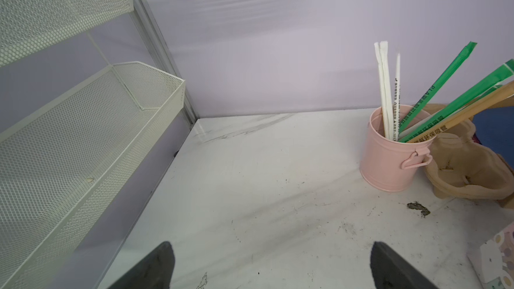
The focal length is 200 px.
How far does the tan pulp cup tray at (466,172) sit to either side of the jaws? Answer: 0.337 metres to the right
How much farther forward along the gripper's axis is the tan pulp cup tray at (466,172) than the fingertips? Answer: ~0.217 metres
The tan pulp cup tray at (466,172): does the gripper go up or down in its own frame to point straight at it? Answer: down
